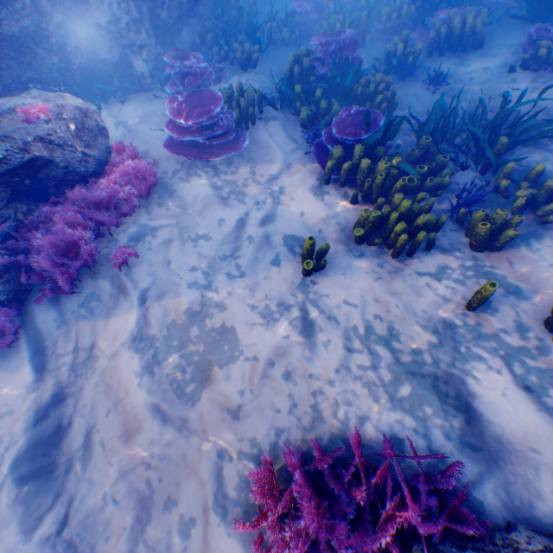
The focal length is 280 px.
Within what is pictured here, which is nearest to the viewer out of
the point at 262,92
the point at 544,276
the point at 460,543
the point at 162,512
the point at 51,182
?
the point at 460,543

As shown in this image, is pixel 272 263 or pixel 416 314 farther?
pixel 272 263

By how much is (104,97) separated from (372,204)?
6.60m

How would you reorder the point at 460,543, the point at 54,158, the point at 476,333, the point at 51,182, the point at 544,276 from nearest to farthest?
the point at 460,543 < the point at 476,333 < the point at 544,276 < the point at 54,158 < the point at 51,182

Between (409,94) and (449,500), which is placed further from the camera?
(409,94)

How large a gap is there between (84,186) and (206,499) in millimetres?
5074

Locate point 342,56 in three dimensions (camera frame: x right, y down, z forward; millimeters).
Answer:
(1485, -4940, 6211)

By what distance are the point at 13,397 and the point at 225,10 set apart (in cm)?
1099

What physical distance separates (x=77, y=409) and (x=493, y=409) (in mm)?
4952

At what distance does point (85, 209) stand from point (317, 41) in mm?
5747

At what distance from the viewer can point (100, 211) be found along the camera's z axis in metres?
4.62

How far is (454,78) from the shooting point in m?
6.33

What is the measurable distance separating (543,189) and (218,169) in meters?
5.40

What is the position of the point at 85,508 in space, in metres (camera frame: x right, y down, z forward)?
(-2.18, 2.65, 3.16)

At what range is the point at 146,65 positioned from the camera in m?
6.83

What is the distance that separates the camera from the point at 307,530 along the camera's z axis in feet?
8.04

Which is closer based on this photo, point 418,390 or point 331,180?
point 418,390

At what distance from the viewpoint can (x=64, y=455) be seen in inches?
135

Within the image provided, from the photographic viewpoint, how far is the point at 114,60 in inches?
264

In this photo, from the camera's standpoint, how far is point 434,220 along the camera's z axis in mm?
3986

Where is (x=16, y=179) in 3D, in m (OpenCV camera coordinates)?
(-3.65, -1.37, 3.88)

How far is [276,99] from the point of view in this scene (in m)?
6.63

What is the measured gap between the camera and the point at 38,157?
3941mm
